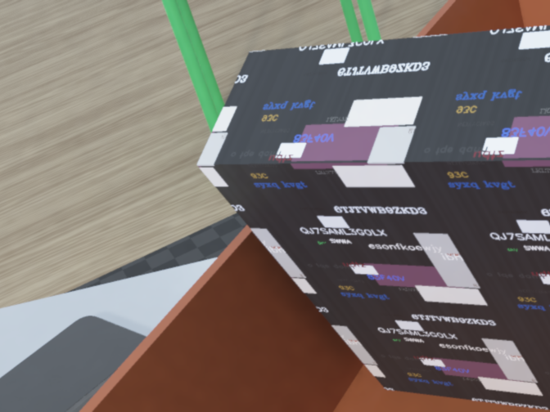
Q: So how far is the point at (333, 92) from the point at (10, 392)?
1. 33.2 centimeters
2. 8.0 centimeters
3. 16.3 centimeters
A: 1. 33.2 centimeters
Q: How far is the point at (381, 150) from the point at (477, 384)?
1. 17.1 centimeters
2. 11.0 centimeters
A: 1. 17.1 centimeters
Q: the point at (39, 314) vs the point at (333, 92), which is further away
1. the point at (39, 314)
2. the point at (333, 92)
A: 1. the point at (39, 314)
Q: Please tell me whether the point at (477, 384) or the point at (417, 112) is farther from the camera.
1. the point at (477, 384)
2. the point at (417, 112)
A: 1. the point at (477, 384)
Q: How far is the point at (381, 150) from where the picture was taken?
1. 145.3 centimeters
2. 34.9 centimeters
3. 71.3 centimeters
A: 2. 34.9 centimeters
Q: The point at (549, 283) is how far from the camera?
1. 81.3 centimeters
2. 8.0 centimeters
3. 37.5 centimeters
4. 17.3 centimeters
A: 3. 37.5 centimeters
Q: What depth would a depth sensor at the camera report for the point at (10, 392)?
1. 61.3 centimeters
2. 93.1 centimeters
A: 1. 61.3 centimeters
